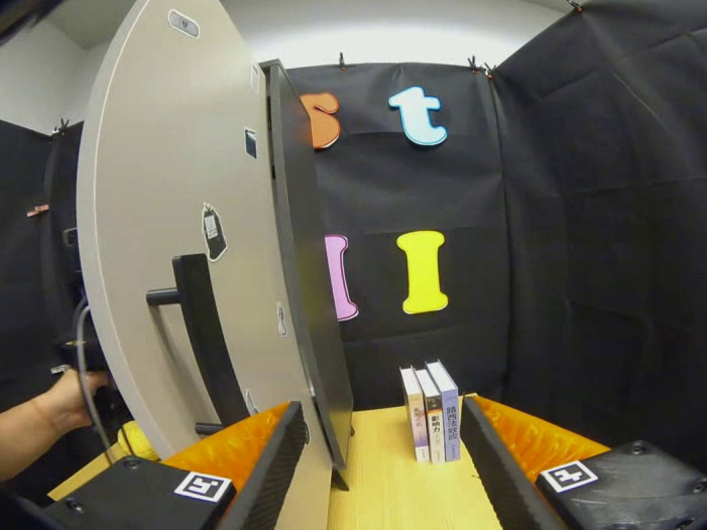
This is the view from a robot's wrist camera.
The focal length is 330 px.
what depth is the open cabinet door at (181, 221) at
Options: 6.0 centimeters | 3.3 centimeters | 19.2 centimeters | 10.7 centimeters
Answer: 19.2 centimeters
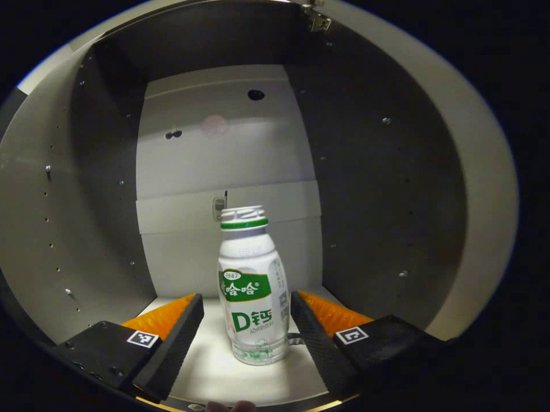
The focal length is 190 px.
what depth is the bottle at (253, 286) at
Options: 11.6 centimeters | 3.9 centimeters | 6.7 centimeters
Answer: 11.6 centimeters
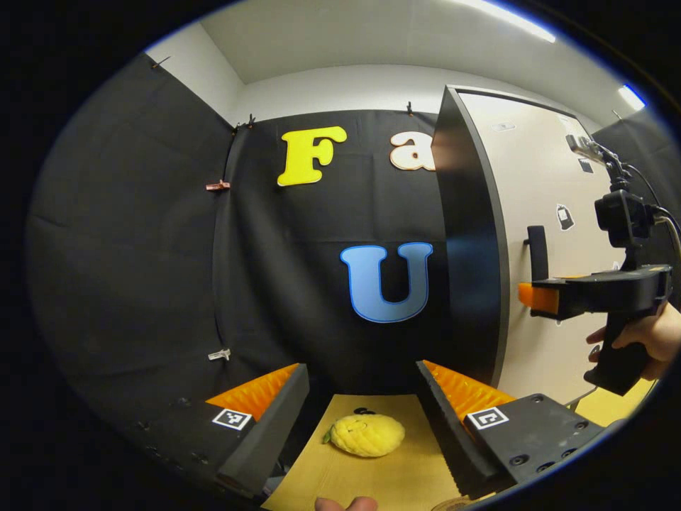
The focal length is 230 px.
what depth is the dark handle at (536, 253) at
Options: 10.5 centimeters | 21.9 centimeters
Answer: 21.9 centimeters
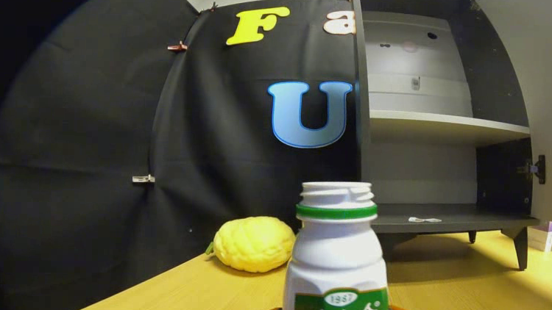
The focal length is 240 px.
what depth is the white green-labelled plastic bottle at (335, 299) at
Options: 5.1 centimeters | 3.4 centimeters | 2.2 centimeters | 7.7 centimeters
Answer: 7.7 centimeters
